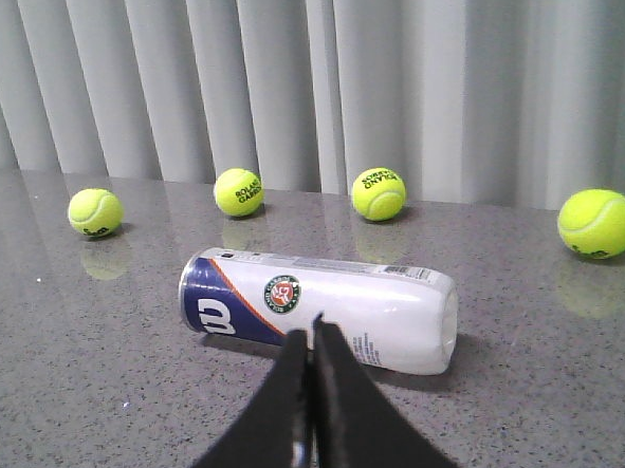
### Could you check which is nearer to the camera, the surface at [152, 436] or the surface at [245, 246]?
The surface at [152, 436]

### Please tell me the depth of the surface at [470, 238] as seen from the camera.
58 centimetres

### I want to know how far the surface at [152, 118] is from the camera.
92 centimetres

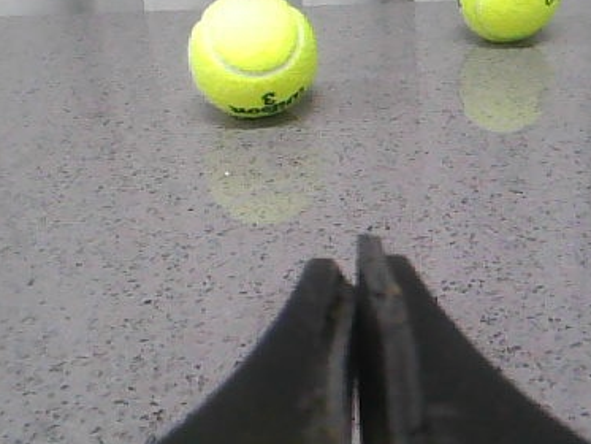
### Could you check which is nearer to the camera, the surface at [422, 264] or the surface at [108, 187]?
The surface at [422, 264]

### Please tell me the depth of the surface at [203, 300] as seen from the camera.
28 centimetres

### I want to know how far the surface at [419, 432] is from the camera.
8 centimetres

